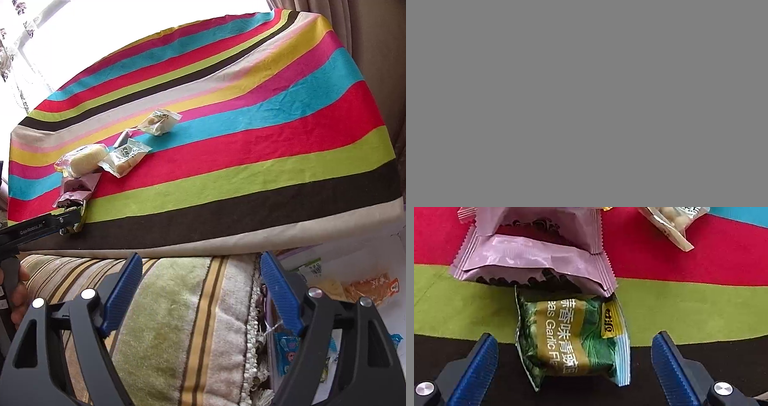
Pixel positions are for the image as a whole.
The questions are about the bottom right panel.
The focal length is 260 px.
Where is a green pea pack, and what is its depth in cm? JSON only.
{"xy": [571, 340], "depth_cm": 12.3}
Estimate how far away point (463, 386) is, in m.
0.076
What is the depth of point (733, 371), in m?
0.148
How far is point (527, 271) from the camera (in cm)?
12.5
